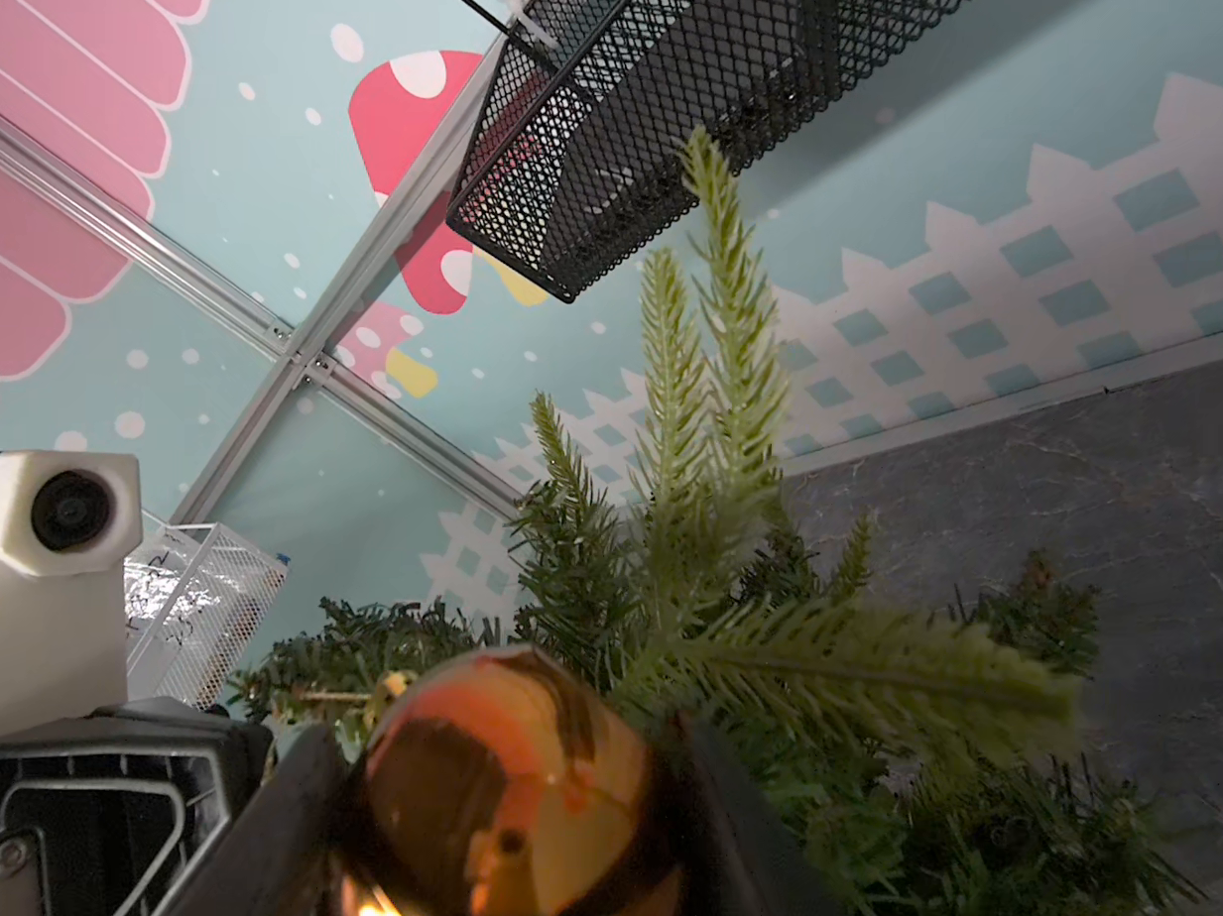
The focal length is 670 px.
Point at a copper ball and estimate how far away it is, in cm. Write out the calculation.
Pixel: (504, 864)
Edges: (337, 828), (670, 828)
Apparent size = 670 - 337 = 333 px
Physical size ≈ 3.8 cm
Depth = focal length × physical size / apparent size = 670 × 3.8 / 333 = 7.6 cm
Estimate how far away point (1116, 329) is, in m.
0.453
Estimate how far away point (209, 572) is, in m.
0.605
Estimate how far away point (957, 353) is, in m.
0.516
